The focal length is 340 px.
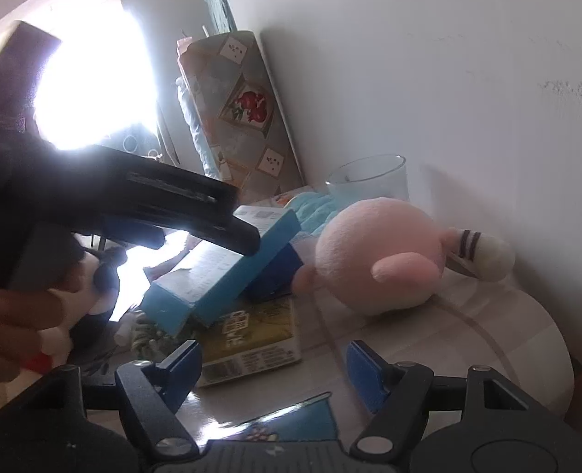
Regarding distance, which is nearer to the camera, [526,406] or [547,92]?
[526,406]

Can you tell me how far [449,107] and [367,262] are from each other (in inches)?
5.08

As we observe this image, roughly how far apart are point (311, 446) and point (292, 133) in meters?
0.78

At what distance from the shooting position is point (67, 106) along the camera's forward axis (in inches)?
116.07

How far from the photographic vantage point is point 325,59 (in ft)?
1.31

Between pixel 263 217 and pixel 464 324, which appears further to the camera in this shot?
pixel 263 217

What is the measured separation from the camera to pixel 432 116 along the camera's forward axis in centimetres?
22.8

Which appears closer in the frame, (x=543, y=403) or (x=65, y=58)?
(x=543, y=403)

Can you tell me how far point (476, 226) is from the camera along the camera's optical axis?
0.22m

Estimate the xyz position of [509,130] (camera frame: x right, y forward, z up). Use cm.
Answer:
(11.7, 15.1, 5.9)

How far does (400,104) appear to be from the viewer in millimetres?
267

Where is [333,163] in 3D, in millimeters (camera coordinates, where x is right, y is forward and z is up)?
(69, 550, 119)

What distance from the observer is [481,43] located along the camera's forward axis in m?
0.14

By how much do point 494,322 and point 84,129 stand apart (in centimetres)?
405.3

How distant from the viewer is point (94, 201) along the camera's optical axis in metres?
0.12

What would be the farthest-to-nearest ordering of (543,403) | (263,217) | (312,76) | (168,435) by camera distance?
(312,76) → (263,217) → (543,403) → (168,435)

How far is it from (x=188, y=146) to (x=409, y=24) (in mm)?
2463

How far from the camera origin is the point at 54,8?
217.9 centimetres

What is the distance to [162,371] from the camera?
0.10 m

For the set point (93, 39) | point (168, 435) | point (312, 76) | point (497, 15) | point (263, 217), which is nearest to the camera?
point (168, 435)

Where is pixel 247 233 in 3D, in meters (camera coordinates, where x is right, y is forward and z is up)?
(-0.022, 0.173, 0.002)

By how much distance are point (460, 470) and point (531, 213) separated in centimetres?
16.1

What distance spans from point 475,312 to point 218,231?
0.431ft
